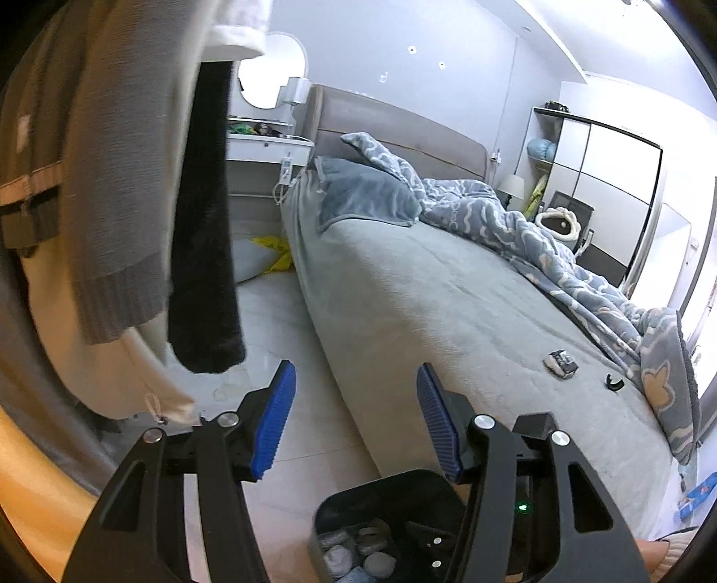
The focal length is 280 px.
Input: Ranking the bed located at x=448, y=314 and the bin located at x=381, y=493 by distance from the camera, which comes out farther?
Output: My answer is the bed.
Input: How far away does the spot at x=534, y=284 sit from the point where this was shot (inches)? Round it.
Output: It's about 31 in away.
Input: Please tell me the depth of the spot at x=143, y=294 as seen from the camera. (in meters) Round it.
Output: 0.14 m from the camera.
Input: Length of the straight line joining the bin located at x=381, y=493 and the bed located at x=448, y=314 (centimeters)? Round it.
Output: Just about 34 cm.
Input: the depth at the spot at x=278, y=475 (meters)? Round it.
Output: Somewhere near 0.54 m.
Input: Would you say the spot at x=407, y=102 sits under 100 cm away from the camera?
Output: No
